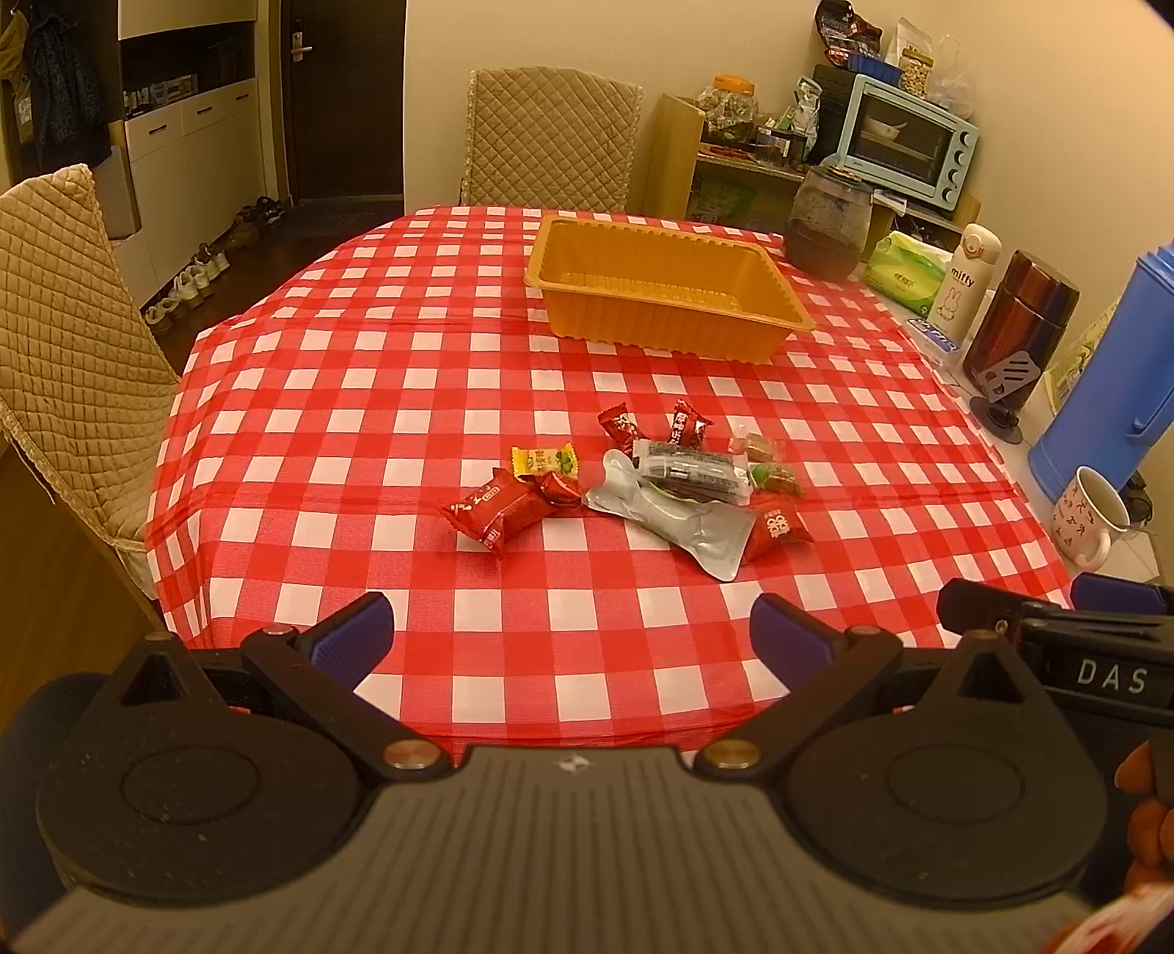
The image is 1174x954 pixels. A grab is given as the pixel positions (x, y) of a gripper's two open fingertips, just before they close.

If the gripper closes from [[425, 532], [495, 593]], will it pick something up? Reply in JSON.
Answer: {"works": false, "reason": "slips"}

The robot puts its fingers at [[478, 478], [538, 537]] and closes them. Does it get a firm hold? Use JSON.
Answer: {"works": true}

